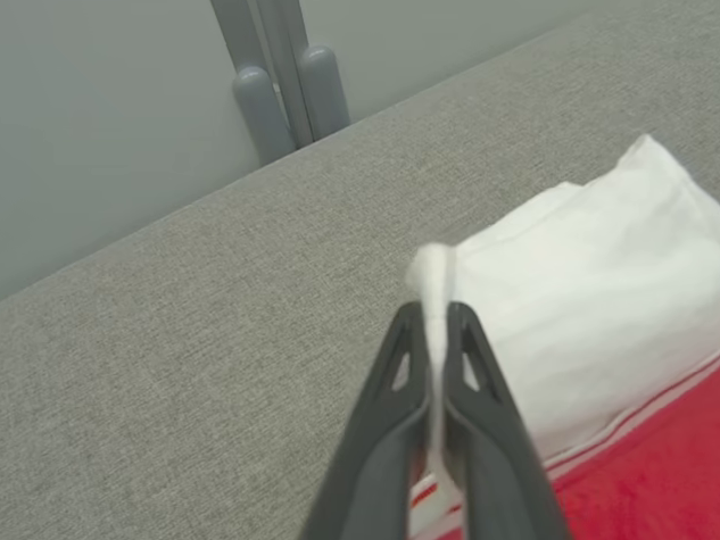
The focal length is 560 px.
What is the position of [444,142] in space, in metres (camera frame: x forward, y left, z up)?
(0.312, -0.048, 0.072)

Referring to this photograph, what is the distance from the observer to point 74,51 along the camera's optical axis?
1.559 ft

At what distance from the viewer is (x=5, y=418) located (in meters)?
0.235

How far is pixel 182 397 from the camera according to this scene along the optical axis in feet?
0.747

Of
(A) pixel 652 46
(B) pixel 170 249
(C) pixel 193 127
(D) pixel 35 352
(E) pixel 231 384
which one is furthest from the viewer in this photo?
(C) pixel 193 127

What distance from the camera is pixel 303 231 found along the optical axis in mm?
280

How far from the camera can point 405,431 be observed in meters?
0.078

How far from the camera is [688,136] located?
287mm

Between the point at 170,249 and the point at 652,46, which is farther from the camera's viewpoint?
the point at 652,46

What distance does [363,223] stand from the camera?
0.909ft

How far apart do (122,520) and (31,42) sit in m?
0.407

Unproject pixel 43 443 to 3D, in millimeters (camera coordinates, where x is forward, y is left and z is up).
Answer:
(224, 123, -68)

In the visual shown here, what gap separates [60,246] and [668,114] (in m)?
0.565

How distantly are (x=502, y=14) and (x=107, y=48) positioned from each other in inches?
16.99

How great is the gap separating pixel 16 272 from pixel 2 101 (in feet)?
0.616

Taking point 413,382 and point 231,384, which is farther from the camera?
point 231,384

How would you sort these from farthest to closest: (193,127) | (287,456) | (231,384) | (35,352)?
(193,127) > (35,352) > (231,384) > (287,456)

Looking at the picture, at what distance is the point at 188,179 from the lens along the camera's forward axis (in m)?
0.616

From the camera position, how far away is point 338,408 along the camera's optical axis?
0.214 m

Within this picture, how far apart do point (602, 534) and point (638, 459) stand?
3.1cm

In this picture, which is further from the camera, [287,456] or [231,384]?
[231,384]

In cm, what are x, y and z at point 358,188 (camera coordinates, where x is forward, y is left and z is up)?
(29.6, 0.0, 4.3)

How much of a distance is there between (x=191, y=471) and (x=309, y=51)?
1.546 feet
